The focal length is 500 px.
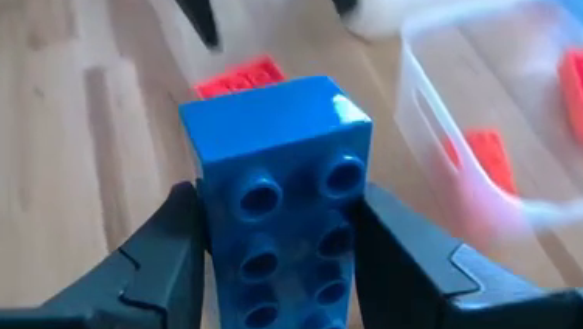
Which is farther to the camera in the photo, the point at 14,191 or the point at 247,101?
the point at 14,191

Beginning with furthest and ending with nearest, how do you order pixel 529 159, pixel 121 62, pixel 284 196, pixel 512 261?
pixel 121 62, pixel 529 159, pixel 512 261, pixel 284 196

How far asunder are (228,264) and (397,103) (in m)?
0.31

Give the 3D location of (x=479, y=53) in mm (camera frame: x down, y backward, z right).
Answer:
(-91, -421, 150)

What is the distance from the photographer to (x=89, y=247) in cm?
32.7

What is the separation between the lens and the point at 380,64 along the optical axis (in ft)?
1.36

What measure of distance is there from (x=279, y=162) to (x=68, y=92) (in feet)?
1.16

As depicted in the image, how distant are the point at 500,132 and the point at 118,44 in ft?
1.02

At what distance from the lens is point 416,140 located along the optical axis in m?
0.37

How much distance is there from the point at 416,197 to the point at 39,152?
275 millimetres

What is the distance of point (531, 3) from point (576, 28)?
40 mm

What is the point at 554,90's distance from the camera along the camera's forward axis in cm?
40.4

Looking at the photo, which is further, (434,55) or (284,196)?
(434,55)

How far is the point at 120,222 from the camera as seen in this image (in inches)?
13.26

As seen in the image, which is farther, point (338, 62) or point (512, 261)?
point (338, 62)

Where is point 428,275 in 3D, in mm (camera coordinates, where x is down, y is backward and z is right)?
(15, -71, 18)

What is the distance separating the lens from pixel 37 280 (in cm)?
31.5

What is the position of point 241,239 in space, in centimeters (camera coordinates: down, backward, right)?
(1.4, -9.4, -1.0)

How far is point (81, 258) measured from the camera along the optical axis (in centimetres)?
32.3

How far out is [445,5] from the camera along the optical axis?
41.8cm

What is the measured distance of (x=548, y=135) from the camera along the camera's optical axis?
15.12 inches

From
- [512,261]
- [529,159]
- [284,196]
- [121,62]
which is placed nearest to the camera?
[284,196]

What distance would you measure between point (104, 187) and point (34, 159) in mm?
63
